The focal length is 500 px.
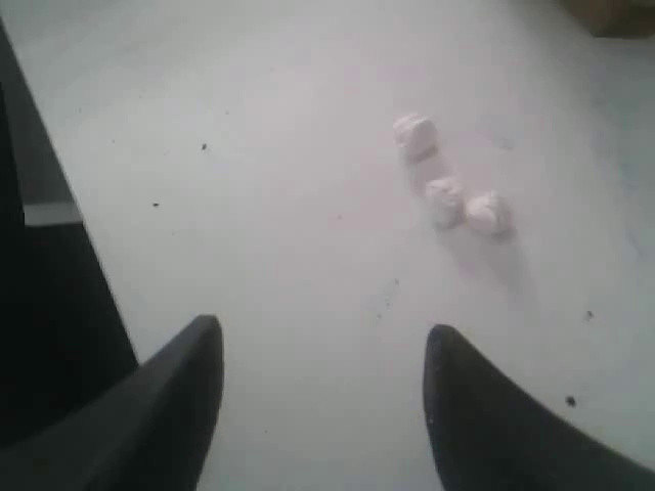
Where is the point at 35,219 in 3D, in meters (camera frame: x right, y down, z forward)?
(-0.163, -0.002, 0.285)

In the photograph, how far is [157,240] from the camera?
0.277 metres

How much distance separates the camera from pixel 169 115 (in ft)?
0.961

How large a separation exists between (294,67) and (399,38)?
64 millimetres

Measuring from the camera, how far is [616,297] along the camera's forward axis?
0.842 ft

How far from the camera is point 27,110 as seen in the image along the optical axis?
0.300m

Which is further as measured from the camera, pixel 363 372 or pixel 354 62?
pixel 354 62

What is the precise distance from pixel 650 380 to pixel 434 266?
11.6 cm

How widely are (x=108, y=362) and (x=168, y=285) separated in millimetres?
49

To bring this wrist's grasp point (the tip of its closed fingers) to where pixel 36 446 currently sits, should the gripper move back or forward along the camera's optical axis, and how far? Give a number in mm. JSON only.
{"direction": "back", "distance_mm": 54}

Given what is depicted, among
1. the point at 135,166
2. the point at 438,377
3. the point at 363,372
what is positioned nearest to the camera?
the point at 438,377

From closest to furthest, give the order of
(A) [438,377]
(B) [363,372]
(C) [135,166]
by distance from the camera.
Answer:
(A) [438,377] < (B) [363,372] < (C) [135,166]

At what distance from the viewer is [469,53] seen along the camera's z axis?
0.291 meters

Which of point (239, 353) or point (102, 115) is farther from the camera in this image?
point (102, 115)

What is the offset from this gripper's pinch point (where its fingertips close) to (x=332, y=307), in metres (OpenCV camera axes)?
(0.003, 0.012, 0.144)

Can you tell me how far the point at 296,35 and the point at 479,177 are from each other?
0.445ft

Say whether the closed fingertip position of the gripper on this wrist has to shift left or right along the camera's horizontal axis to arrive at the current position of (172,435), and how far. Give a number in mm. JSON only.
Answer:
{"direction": "left", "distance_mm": 25}

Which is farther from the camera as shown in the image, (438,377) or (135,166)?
(135,166)

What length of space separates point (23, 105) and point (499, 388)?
0.314 metres

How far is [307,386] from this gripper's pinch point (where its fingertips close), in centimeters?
14.6

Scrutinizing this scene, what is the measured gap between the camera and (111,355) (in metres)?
0.267

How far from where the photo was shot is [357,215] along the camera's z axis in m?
0.273

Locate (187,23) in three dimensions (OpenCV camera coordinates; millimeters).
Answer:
(-84, -121, 306)

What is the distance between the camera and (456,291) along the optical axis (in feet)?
0.858

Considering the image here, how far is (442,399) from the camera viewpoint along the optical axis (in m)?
0.104

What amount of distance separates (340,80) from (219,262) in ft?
0.409

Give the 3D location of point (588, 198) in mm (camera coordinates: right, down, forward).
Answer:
(138, -13, 268)
